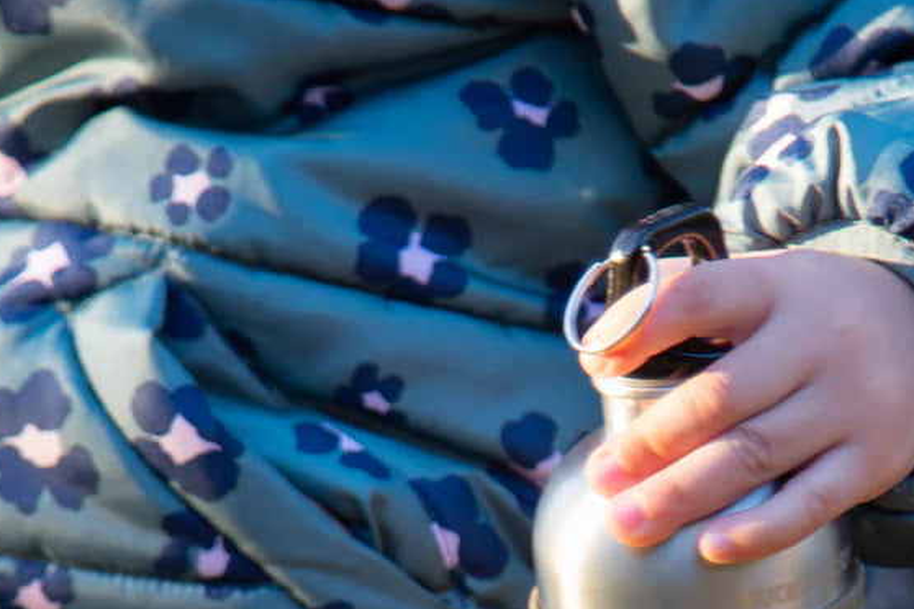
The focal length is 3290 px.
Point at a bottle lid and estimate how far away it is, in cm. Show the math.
Location: (647, 272)
Edges: (629, 378), (678, 203)
Apparent size = sqrt((678 - 629)^2 + (378 - 203)^2) = 182 px
Real size: about 3.6 cm
Depth = focal length * real size / apparent size = 3290 * 3.6 / 182 = 65.1 cm
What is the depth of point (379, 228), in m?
0.739
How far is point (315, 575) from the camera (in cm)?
72.8
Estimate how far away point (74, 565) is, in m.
0.734
